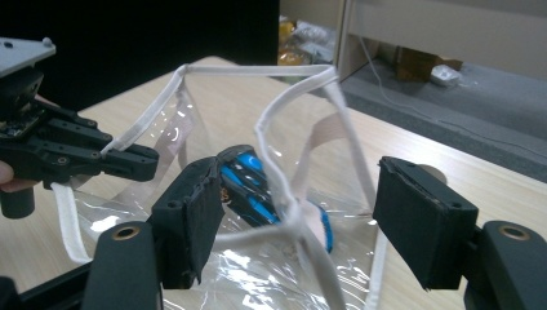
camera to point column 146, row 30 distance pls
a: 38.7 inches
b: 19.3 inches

a

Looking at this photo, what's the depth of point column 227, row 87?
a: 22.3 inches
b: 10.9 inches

a

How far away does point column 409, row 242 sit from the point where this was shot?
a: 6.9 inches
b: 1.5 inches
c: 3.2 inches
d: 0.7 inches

c

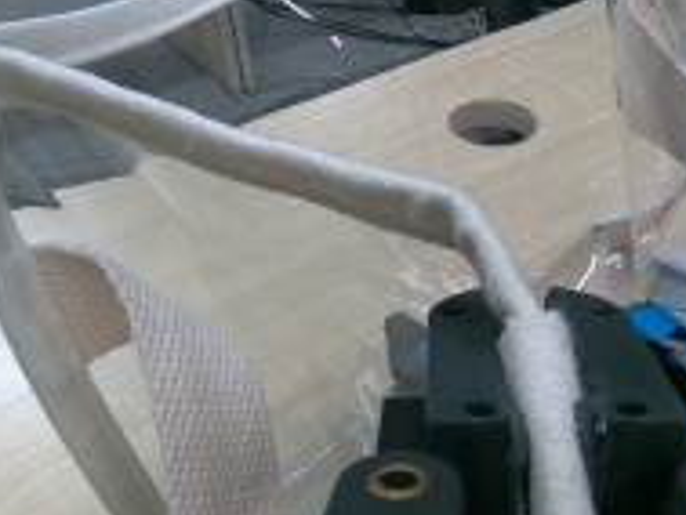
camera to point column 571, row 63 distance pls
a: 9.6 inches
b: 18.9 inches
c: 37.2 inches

b

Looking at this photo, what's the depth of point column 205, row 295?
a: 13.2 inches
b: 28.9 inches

a

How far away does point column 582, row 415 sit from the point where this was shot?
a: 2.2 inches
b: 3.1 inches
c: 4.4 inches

b

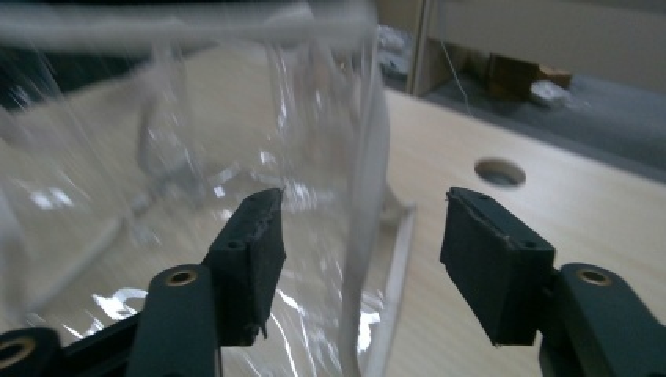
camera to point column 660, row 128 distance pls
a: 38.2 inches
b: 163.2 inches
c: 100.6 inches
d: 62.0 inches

d

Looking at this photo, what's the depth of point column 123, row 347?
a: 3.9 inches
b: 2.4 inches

b

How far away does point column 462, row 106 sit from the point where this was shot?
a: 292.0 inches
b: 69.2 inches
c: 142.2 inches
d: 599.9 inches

b

